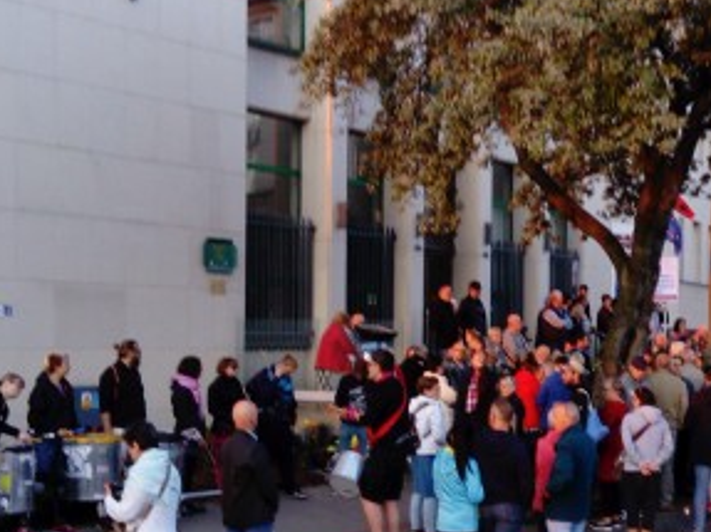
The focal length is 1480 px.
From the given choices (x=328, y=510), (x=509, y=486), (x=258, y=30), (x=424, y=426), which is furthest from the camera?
(x=258, y=30)

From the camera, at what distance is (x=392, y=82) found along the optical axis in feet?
58.6

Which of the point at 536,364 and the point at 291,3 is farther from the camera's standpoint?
the point at 291,3

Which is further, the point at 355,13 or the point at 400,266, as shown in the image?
the point at 400,266

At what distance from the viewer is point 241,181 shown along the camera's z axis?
21.4 metres

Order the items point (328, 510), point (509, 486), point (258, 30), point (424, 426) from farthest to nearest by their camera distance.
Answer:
point (258, 30) → point (328, 510) → point (424, 426) → point (509, 486)

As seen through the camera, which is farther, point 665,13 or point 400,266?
point 400,266

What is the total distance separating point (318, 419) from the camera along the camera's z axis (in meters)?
19.5

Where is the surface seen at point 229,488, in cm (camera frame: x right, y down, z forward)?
(-88, 156, 1053)

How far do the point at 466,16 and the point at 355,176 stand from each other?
8594 millimetres

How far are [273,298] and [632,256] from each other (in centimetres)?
668

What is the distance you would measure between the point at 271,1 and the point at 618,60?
31.4 ft

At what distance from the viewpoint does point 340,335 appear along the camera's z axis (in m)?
18.2

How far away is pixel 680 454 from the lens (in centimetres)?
1609

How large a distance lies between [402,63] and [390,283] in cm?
745

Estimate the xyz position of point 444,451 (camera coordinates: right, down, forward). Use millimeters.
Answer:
(654, 1372, 10929)

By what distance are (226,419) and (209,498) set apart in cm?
155

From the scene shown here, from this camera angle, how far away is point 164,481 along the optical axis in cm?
932

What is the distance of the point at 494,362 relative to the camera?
52.4ft

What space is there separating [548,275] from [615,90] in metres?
14.4

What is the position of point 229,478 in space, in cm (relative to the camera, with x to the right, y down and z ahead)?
(-88, 149, 1054)

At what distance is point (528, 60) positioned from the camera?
1514cm

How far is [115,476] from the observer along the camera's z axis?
47.8ft
